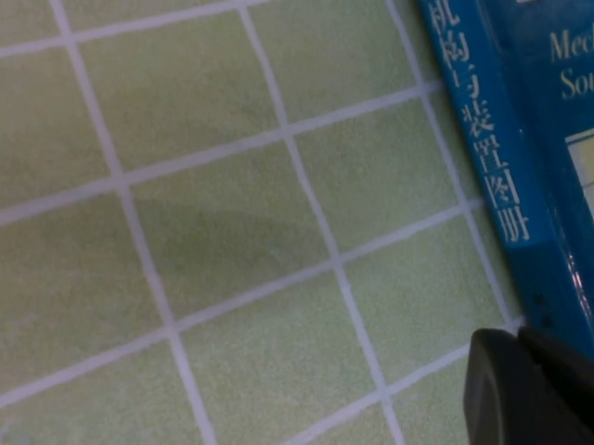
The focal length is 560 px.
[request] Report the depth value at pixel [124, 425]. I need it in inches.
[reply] 6
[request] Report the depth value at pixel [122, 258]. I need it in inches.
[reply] 6
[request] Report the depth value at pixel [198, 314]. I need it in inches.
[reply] 6
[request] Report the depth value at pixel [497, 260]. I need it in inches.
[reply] 7
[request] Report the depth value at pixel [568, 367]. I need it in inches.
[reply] 4
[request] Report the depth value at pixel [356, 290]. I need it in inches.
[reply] 7
